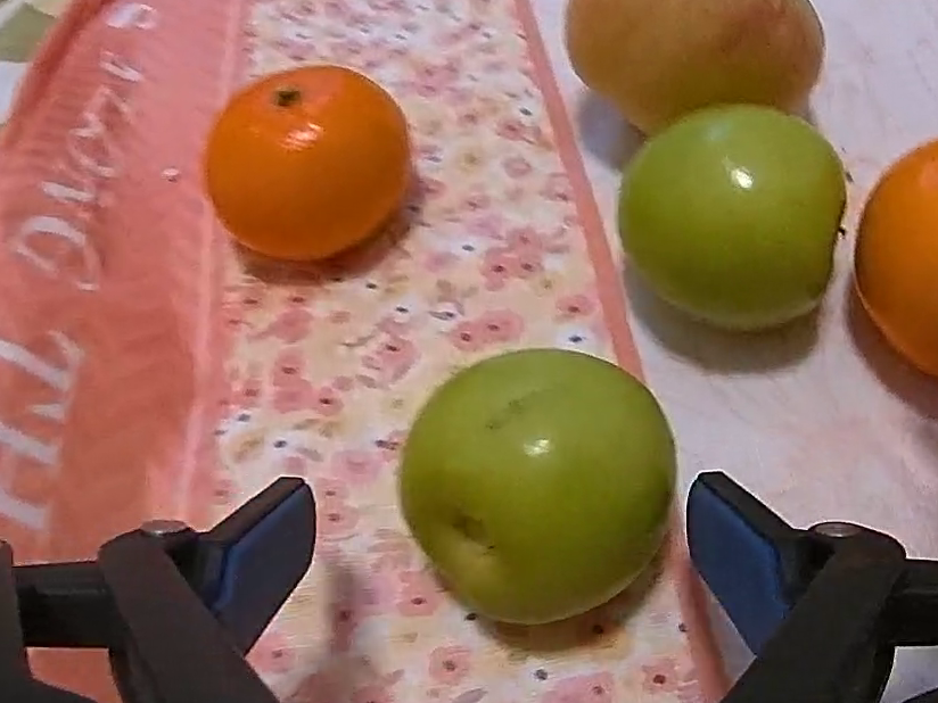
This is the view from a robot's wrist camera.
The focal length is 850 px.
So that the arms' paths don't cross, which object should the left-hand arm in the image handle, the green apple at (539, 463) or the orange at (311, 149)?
The orange.
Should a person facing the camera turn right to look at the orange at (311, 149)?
Yes.
